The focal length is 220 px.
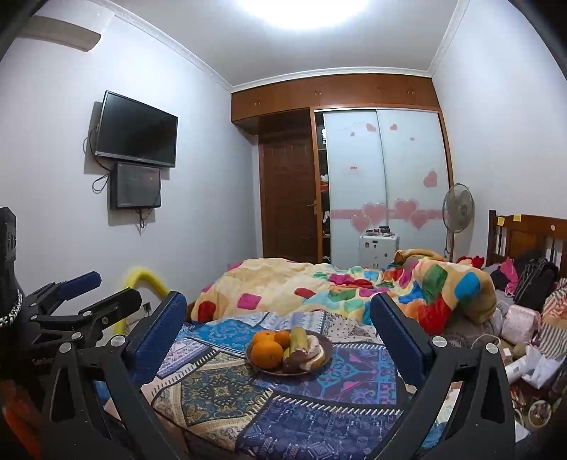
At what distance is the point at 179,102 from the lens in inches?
62.96

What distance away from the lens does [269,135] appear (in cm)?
302.3

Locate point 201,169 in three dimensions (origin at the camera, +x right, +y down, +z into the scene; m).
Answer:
(-0.741, -0.644, 2.009)

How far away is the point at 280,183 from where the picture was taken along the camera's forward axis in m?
3.040

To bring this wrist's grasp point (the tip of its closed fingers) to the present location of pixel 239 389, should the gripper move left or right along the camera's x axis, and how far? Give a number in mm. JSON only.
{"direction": "left", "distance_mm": 72}

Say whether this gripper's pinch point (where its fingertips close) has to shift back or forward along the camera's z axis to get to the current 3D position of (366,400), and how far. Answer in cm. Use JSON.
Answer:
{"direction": "forward", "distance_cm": 14.3}

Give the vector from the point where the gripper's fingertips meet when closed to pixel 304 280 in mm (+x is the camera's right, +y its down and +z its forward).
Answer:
(132, 186, 914)

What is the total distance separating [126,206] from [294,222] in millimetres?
2229

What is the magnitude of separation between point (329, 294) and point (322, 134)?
198.9cm

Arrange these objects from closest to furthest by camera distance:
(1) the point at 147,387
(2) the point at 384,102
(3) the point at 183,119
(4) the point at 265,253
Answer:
(1) the point at 147,387
(3) the point at 183,119
(2) the point at 384,102
(4) the point at 265,253

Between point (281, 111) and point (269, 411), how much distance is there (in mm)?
2680

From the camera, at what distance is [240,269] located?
1.097m

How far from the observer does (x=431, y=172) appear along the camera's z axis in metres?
1.841

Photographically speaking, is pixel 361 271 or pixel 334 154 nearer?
pixel 361 271

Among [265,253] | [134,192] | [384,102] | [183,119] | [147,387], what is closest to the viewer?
[147,387]

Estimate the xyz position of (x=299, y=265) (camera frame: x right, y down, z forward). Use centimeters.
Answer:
(13.6, 18.0, 129.0)

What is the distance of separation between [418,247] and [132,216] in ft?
8.431

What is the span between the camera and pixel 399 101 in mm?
1836

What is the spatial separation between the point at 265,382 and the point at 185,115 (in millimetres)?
2116

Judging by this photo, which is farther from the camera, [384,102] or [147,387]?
[384,102]

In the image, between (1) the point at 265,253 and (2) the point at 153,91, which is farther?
(1) the point at 265,253

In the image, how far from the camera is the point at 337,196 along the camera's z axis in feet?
7.391

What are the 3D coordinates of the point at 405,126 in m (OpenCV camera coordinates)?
(1.405, -1.187, 1.873)

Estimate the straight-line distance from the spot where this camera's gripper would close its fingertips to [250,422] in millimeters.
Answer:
281

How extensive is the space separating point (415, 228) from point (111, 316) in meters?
2.417

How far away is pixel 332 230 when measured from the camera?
2.297 m

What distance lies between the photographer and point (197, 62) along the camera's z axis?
1.681 meters
